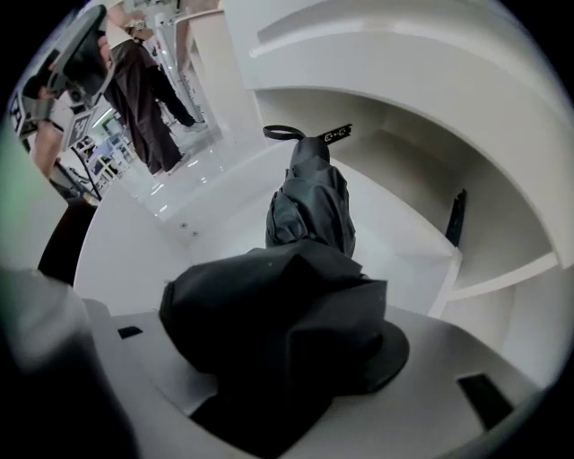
Query: Is the point at (183, 177) less than 1 m out from the lens? Reply YES or NO.
Result: YES.
Query: Is the point at (213, 142) less than 1.8 m out from the lens? Reply YES or NO.
Result: YES.
Query: Is the point at (195, 144) less than 2 m out from the lens? Reply YES or NO.
Result: YES.
Query: Is the point at (221, 140) less than 0.6 m out from the lens? Reply YES or NO.
Result: NO.
Query: Is the point at (233, 253) less than 0.4 m out from the lens? Reply YES or NO.
Result: YES.
